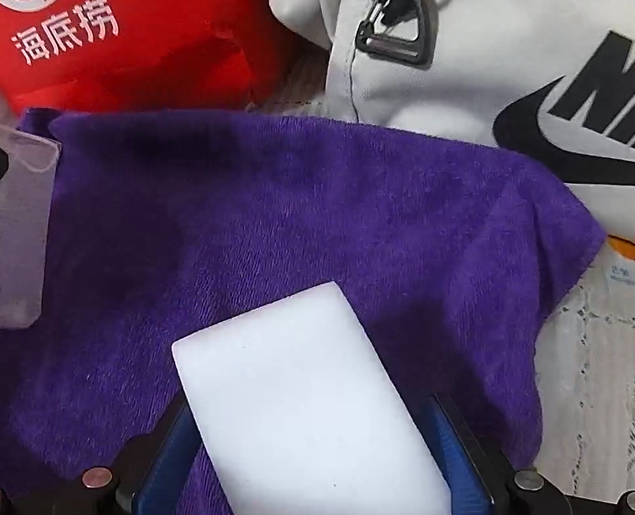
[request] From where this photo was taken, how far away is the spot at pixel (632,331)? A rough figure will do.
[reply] 14 centimeters.
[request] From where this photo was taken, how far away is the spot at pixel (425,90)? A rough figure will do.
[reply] 15 centimeters.
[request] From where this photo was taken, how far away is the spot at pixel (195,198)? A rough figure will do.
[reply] 20 centimeters.
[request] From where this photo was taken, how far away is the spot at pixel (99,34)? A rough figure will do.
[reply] 19 centimeters.
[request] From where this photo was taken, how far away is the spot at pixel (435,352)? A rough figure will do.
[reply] 14 centimeters.
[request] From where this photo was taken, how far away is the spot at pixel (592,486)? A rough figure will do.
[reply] 11 centimeters.
